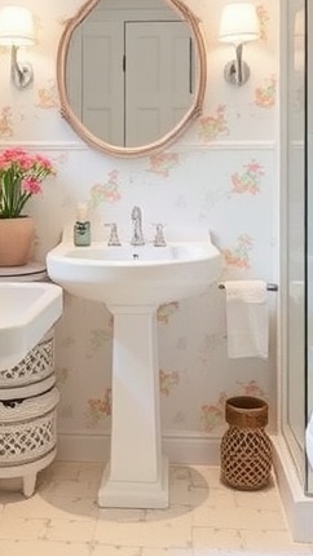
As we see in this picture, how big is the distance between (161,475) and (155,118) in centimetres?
134

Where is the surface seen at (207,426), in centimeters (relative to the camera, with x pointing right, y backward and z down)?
(20, -292, 59)

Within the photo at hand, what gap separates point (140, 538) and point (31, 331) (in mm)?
1031

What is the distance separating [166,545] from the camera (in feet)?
7.67

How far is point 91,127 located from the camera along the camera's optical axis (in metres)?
2.73

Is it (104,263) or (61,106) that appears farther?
(61,106)

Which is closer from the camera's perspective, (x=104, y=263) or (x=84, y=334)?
(x=104, y=263)

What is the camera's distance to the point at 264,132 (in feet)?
8.98

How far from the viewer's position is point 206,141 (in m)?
2.74

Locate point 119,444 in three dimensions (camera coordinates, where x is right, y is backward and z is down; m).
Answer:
(-0.13, -2.57, 0.58)

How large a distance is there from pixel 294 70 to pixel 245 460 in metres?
1.46

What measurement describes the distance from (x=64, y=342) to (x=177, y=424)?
1.88 feet

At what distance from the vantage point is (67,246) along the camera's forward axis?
2.63 metres

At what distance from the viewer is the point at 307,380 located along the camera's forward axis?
7.98 feet

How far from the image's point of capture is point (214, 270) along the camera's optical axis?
233cm

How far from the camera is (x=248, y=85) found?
106 inches

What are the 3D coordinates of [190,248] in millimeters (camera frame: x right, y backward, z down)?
(129, -2636, -117)

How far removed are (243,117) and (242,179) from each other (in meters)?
0.25

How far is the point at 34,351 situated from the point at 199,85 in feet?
3.92

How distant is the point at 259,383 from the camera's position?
2887 mm
